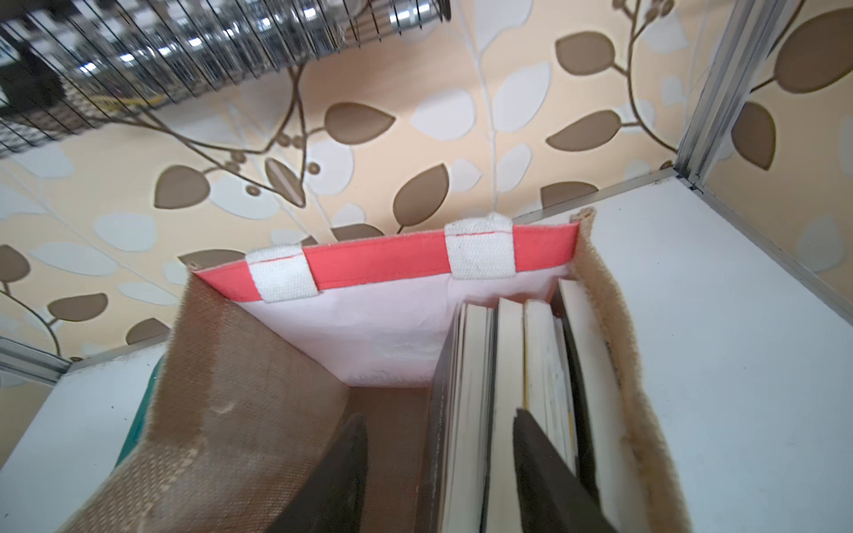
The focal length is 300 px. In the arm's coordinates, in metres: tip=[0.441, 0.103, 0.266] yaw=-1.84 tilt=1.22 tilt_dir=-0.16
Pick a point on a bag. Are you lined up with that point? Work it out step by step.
Bag: at (309, 334)
Spot straight below the gripper: (468, 466)
Gap right in the picture ≈ -0.134 m
Gap up in the picture ≈ 0.097 m
Picture right, in the arm's axes = (cos(yaw), sin(yaw)) = (cos(-1.84), sin(-1.84)) = (-0.266, -0.964)
Picture up, in the arm's axes = (-sin(yaw), cos(yaw)) = (0.964, -0.266)
Move = gap right × picture right + gap up × picture up = -0.134 × (-0.266, -0.964) + 0.097 × (0.964, -0.266) = (0.129, 0.103) m
Goal = tip + move = (0.441, 0.103) + (0.129, 0.103) = (0.570, 0.206) m
Length of the move = √(0.129² + 0.103²) = 0.165 m
Lined up (within 0.02 m)? 0.165 ≥ 0.02, so no
